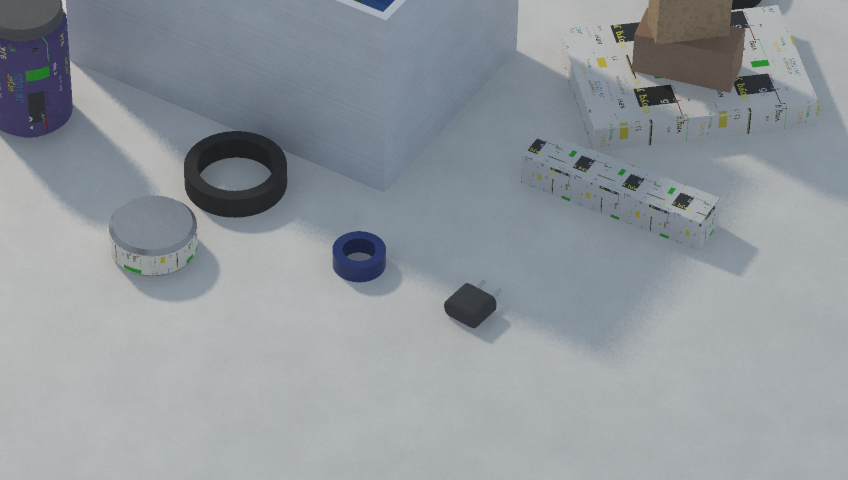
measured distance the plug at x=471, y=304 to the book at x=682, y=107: 1.2 ft
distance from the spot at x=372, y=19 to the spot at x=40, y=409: 1.6 ft
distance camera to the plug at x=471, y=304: 11.1 ft
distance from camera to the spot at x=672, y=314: 11.2 ft
